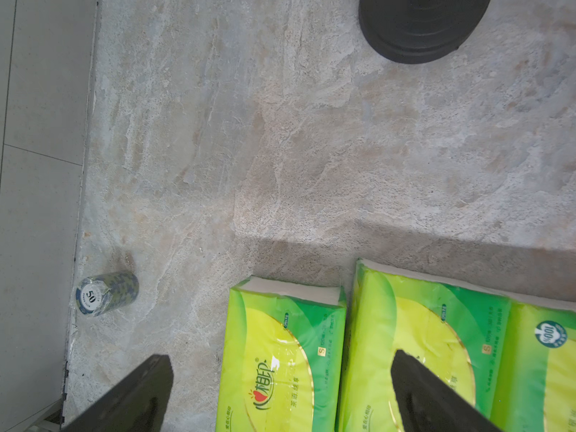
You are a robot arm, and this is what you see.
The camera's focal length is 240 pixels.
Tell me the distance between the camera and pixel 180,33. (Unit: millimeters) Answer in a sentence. It's roughly 284 millimeters from the lens.
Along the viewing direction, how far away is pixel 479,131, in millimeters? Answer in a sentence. That's 226 millimeters.
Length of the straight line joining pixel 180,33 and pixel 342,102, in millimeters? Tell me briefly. Just about 203 millimeters.
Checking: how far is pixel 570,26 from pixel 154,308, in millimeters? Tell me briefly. Around 469 millimeters.
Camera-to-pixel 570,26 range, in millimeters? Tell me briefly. 220 millimeters, roughly.
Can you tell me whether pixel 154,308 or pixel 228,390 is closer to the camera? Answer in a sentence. Pretty sure it's pixel 228,390.
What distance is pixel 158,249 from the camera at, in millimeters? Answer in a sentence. The depth is 273 millimeters.
